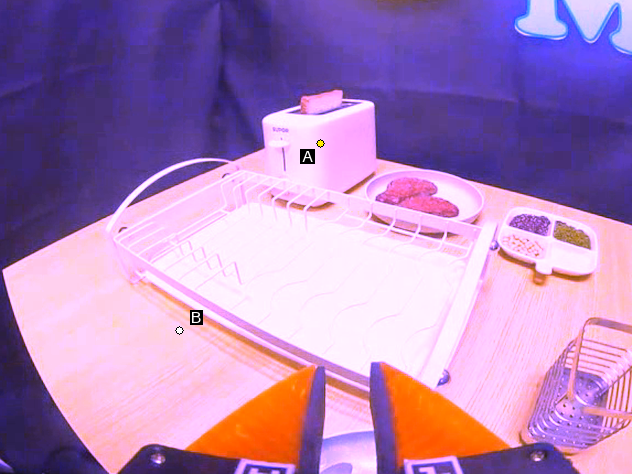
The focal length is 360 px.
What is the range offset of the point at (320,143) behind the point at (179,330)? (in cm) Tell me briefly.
Roughly 16.6 cm.
